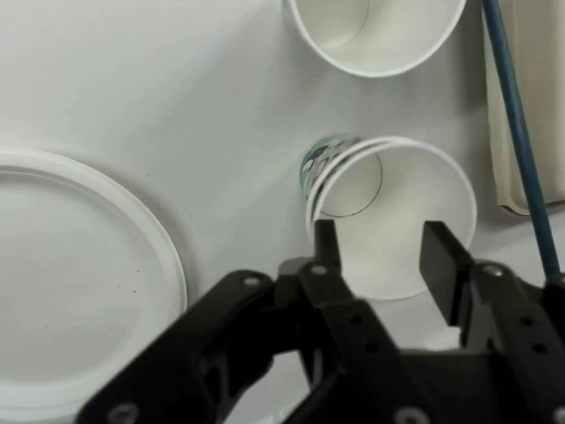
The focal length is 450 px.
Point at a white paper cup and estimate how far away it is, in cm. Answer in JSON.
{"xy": [376, 26], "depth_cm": 30.7}
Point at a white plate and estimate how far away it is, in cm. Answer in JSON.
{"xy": [43, 292], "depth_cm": 33.9}
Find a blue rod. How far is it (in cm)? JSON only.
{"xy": [504, 65], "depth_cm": 25.6}
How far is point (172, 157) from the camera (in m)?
0.327
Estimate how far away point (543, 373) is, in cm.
7.9
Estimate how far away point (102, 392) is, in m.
0.083
